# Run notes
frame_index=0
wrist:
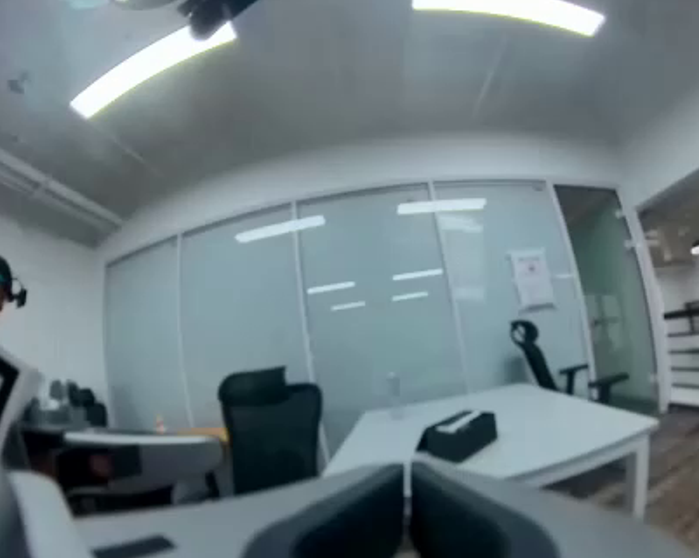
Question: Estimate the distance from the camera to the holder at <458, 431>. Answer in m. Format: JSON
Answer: {"answer_m": 0.58}

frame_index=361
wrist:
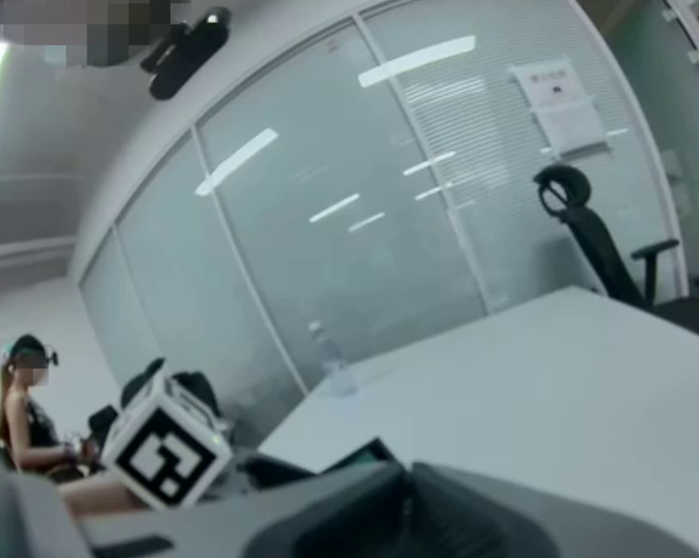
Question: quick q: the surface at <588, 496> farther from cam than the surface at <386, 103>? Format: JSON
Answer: {"answer": false}

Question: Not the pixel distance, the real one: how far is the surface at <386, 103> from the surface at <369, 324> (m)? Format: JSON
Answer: {"answer_m": 1.04}

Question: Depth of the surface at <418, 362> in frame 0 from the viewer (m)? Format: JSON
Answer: {"answer_m": 1.67}

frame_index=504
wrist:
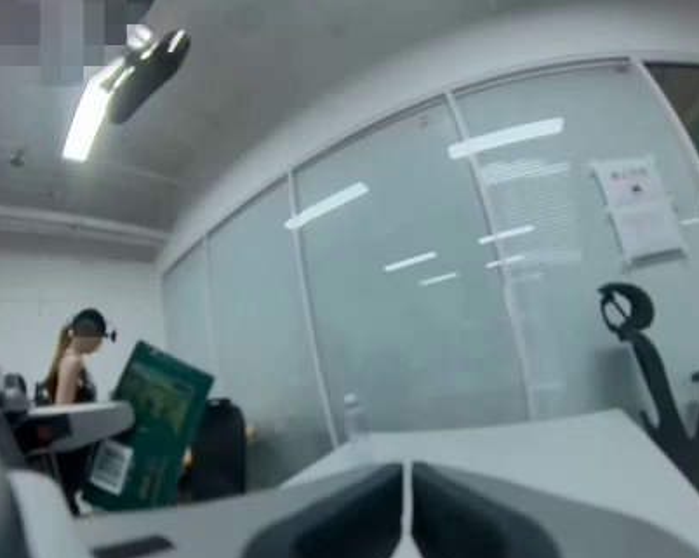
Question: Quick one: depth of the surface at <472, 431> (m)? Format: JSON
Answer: {"answer_m": 0.69}

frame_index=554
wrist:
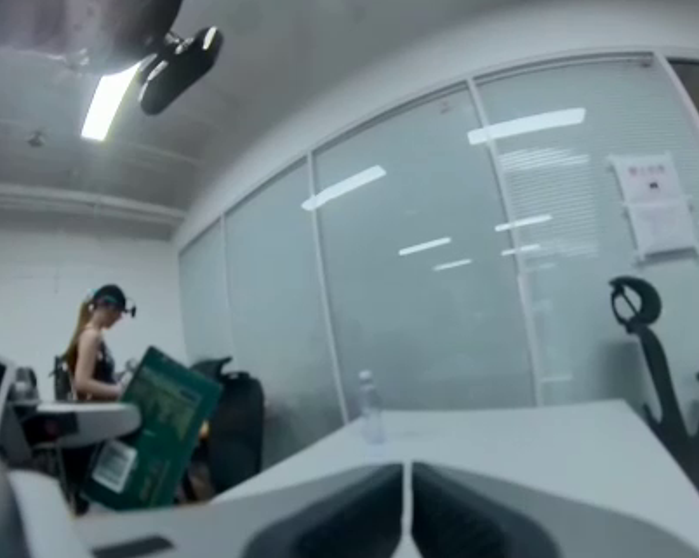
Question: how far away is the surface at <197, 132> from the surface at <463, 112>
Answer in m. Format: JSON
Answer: {"answer_m": 3.03}

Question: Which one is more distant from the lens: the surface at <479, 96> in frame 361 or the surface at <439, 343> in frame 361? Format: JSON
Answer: {"answer": "surface at <479, 96> in frame 361"}

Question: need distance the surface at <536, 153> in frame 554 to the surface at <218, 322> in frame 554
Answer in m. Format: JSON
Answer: {"answer_m": 2.64}

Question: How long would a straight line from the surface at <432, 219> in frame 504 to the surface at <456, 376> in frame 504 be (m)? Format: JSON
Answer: {"answer_m": 0.75}

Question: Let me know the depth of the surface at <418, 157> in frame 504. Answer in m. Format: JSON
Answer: {"answer_m": 1.32}

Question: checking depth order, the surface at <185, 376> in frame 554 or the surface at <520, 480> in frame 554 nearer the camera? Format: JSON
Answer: {"answer": "surface at <185, 376> in frame 554"}

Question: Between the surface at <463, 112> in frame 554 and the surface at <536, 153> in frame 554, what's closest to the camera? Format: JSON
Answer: {"answer": "surface at <536, 153> in frame 554"}

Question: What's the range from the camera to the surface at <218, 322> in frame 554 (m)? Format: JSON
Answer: {"answer_m": 2.36}

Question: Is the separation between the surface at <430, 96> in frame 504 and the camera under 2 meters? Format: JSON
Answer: {"answer": true}

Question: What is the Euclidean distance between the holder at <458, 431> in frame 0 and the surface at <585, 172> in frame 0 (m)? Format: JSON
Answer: {"answer_m": 2.78}

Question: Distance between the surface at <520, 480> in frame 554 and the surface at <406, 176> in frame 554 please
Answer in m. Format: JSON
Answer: {"answer_m": 1.40}

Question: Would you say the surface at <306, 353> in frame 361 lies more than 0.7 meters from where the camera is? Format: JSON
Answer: {"answer": true}

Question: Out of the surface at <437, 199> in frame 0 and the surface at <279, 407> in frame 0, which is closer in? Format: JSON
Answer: {"answer": "surface at <279, 407> in frame 0"}

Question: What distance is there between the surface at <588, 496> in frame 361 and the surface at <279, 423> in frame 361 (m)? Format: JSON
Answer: {"answer_m": 1.70}

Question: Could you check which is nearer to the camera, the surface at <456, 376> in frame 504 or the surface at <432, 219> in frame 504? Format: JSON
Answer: {"answer": "surface at <456, 376> in frame 504"}

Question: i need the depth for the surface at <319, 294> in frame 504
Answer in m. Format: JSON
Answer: {"answer_m": 1.53}

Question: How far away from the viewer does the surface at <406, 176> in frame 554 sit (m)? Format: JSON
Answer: {"answer_m": 1.38}

